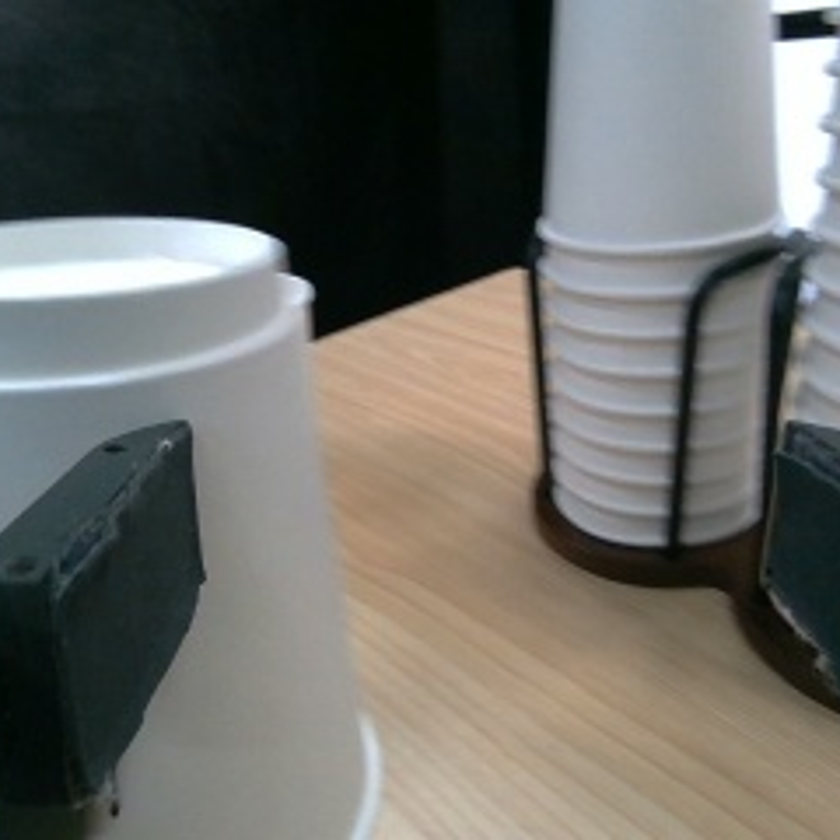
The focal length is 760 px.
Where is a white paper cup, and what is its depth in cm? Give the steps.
Pixel: (659, 166)
Opposite edges: (551, 122), (771, 122)
Size in the image = 771 - 551 = 220 px
True size: about 7.1 cm
Depth = focal length * true size / size in the image = 760 * 7.1 / 220 = 24.5 cm
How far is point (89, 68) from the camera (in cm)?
106.9
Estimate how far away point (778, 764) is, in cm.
22.5
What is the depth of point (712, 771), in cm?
22.6
